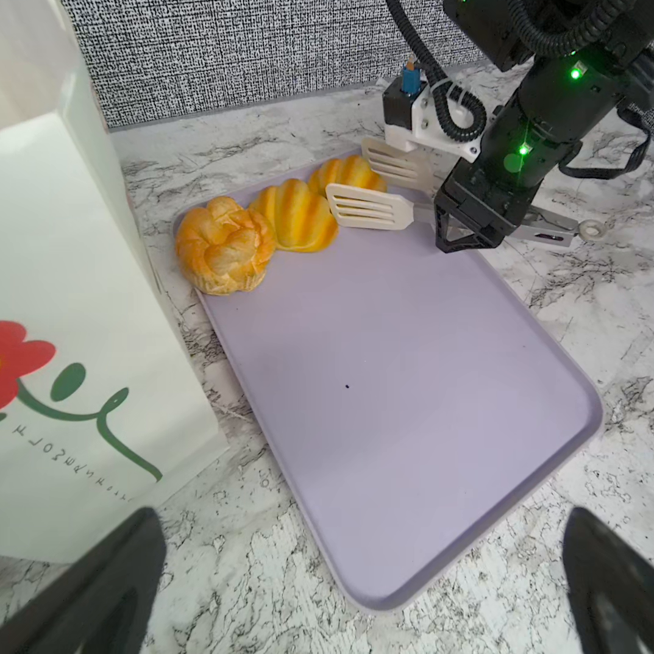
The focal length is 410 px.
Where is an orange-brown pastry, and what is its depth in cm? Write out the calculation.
Pixel: (225, 244)
Endpoints: (180, 225), (265, 270)
Size in the image = sqrt((265 - 180)^2 + (270 - 225)^2) = 96 px
True size: about 8.2 cm
Depth = focal length * true size / size in the image = 410 * 8.2 / 96 = 35.0 cm
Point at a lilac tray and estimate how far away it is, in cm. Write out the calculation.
Pixel: (424, 403)
Endpoints: (278, 463), (534, 319)
Size in the image = sqrt((534 - 278)^2 + (463 - 319)^2) = 294 px
True size: about 26.8 cm
Depth = focal length * true size / size in the image = 410 * 26.8 / 294 = 37.4 cm
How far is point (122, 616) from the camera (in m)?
0.084
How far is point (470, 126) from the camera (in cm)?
31.3
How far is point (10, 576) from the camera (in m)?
0.257
